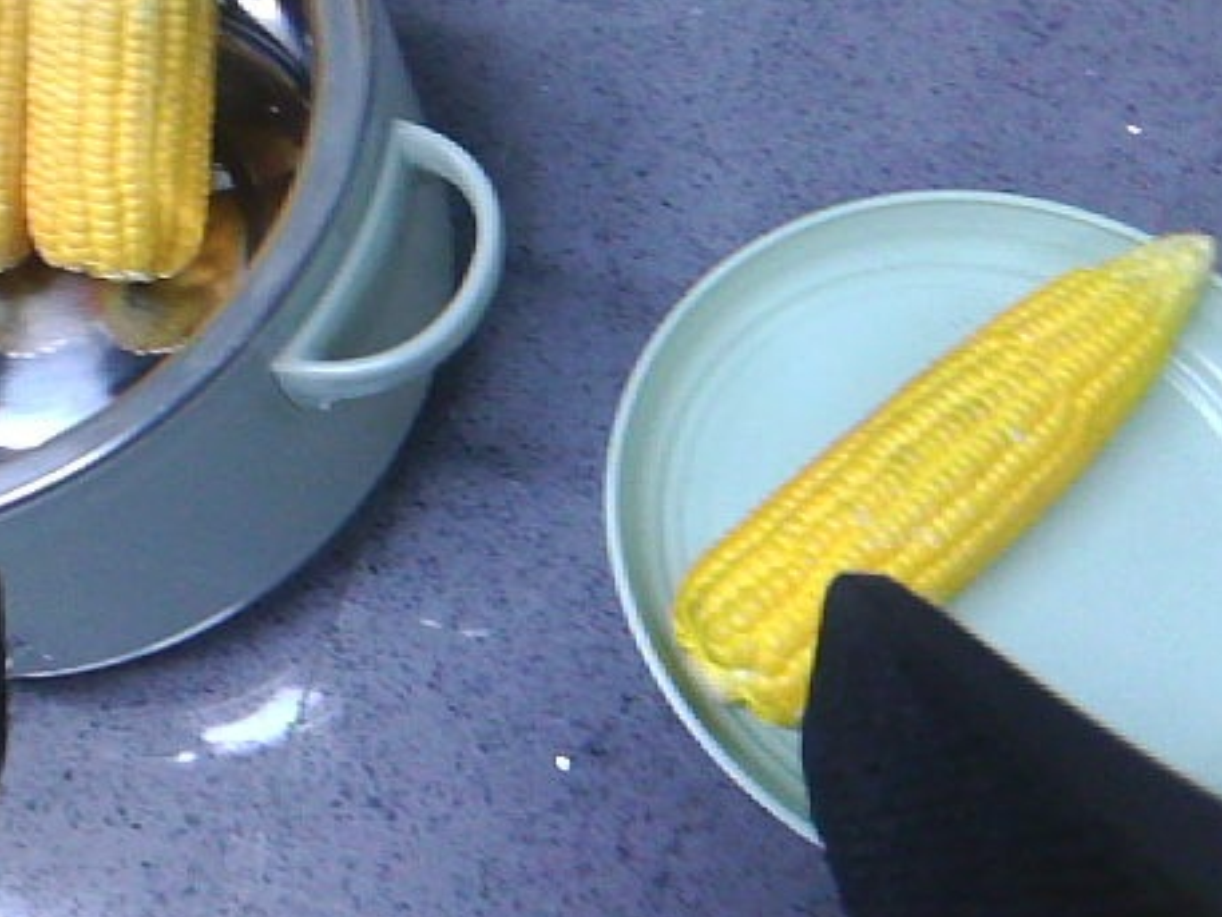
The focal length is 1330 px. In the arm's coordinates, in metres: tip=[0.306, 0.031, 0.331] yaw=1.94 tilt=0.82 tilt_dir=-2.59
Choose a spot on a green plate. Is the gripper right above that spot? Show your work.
Green plate: pixel (1135, 602)
Spot straight below the gripper: (586, 862)
Error right in the image ≈ 0.149 m
Error up in the image ≈ 0.066 m
Image right, in the arm's axes = (cos(yaw), sin(yaw)) = (cos(1.94), sin(1.94)) = (-0.361, 0.933)
Image up, in the arm's axes = (-sin(yaw), cos(yaw)) = (-0.933, -0.361)
Move = error right × image right + error up × image up = 0.149 × (-0.361, 0.933) + 0.066 × (-0.933, -0.361) = (-0.115, 0.115) m
New position = tip + move = (0.306, 0.031) + (-0.115, 0.115) = (0.191, 0.146) m
Length of the move = √((-0.115)² + 0.115²) = 0.163 m
Lined up (within 0.02 m)? 0.163 ≥ 0.02, so no
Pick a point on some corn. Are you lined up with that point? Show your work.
Corn: pixel (921, 495)
Spot straight below the gripper: (586, 862)
Error right in the image ≈ 0.090 m
Error up in the image ≈ 0.083 m
Image right, in the arm's axes = (cos(yaw), sin(yaw)) = (cos(1.94), sin(1.94)) = (-0.361, 0.933)
Image up, in the arm's axes = (-sin(yaw), cos(yaw)) = (-0.933, -0.361)
Move = error right × image right + error up × image up = 0.090 × (-0.361, 0.933) + 0.083 × (-0.933, -0.361) = (-0.110, 0.054) m
New position = tip + move = (0.306, 0.031) + (-0.110, 0.054) = (0.196, 0.085) m
Length of the move = √((-0.110)² + 0.054²) = 0.123 m
Lined up (within 0.02 m)? 0.123 ≥ 0.02, so no
